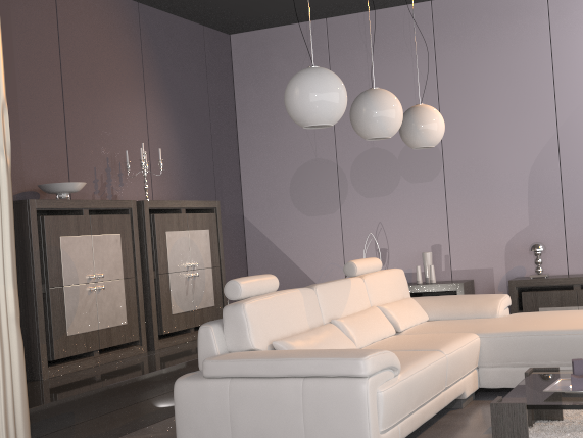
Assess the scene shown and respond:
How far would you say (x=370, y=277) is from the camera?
224 inches

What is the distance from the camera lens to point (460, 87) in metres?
7.74

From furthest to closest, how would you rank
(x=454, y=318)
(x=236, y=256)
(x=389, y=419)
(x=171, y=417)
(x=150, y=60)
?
(x=236, y=256)
(x=150, y=60)
(x=454, y=318)
(x=171, y=417)
(x=389, y=419)

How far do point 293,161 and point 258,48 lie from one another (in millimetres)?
1131

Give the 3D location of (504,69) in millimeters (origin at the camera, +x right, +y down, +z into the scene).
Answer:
(1808, -1264, 7576)

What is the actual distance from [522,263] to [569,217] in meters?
0.55

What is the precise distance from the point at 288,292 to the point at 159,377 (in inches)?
50.5

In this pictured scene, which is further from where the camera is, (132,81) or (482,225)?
(482,225)

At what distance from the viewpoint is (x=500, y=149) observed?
7600 millimetres

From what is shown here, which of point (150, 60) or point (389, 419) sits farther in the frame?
point (150, 60)

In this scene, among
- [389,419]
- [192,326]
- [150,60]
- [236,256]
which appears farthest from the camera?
[236,256]

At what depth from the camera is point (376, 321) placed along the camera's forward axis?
5.25m

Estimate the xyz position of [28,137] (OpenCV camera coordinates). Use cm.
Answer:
(-173, -54, 610)

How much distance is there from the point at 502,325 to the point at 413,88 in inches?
124

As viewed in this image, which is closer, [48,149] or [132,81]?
[48,149]

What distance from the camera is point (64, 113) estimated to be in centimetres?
646

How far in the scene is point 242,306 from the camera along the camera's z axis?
13.8 feet

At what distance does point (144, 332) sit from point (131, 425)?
1.29 m

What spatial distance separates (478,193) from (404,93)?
1110mm

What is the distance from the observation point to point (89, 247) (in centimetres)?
592

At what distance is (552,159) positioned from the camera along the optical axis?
292 inches

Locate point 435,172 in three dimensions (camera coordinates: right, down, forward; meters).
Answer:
(1.26, -0.41, 7.85)

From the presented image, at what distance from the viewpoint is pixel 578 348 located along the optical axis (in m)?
5.02
